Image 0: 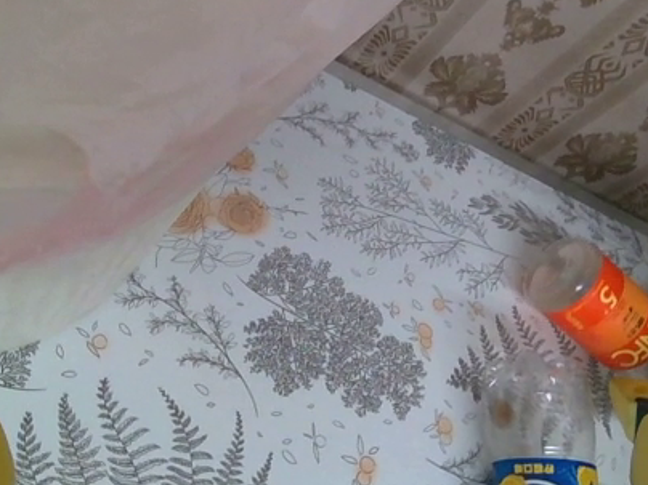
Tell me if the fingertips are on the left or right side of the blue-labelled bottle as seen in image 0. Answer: left
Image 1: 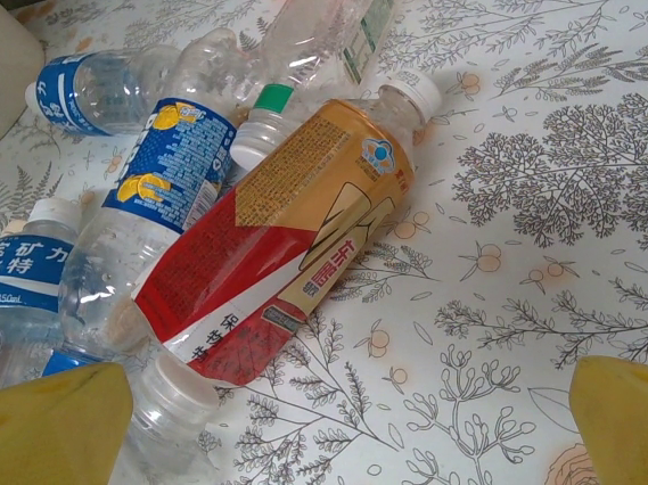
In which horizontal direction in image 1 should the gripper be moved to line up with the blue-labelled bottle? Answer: left
